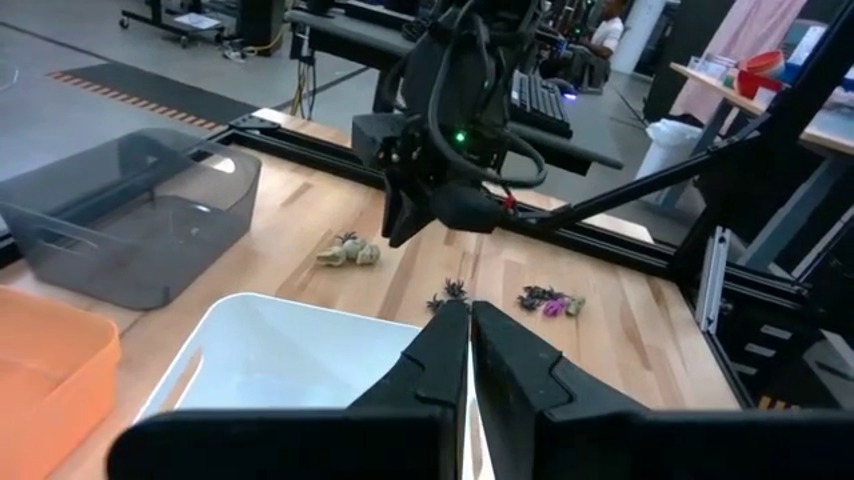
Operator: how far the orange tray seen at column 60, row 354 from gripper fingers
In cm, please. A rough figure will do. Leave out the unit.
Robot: 34
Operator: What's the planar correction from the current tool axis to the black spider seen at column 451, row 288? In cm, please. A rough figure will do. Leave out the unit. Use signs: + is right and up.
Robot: [1, -17]
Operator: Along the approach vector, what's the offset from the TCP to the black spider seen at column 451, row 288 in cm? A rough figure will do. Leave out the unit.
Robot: 36
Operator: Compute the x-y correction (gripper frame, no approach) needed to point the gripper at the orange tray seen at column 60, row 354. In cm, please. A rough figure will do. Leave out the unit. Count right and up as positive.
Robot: [-27, -12]
